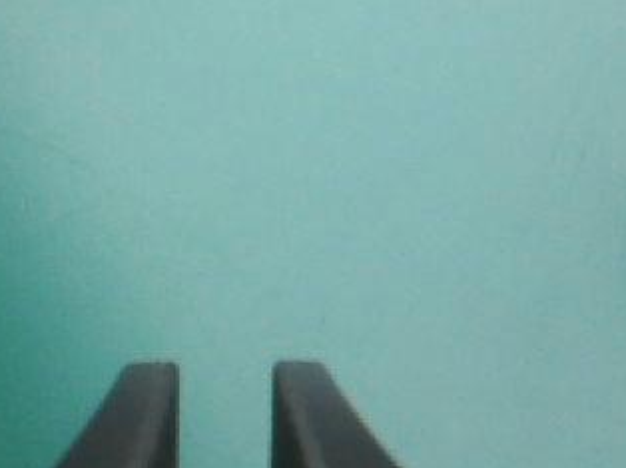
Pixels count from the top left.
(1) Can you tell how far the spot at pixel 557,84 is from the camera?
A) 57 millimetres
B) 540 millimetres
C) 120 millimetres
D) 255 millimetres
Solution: B) 540 millimetres
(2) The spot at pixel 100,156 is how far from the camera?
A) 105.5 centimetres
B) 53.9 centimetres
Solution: B) 53.9 centimetres
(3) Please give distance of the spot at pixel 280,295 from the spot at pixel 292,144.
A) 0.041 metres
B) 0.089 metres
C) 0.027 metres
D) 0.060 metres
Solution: B) 0.089 metres
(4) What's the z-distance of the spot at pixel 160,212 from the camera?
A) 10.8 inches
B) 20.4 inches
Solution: B) 20.4 inches
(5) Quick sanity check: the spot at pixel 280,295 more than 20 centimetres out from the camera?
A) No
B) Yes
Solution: B) Yes
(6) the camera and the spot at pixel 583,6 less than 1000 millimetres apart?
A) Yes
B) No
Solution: A) Yes
